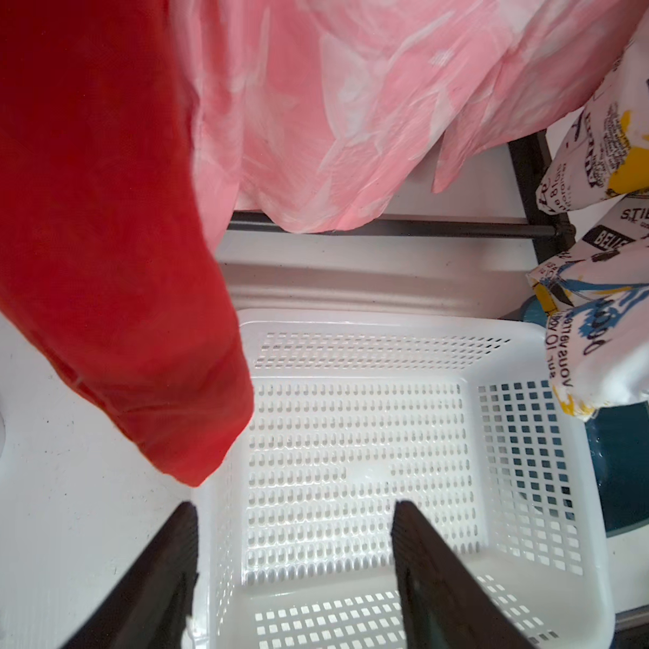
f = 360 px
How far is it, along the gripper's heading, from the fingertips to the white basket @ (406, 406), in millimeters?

262

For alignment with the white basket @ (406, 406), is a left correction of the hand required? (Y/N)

N

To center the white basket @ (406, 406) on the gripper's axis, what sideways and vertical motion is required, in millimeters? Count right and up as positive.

(126, -179)

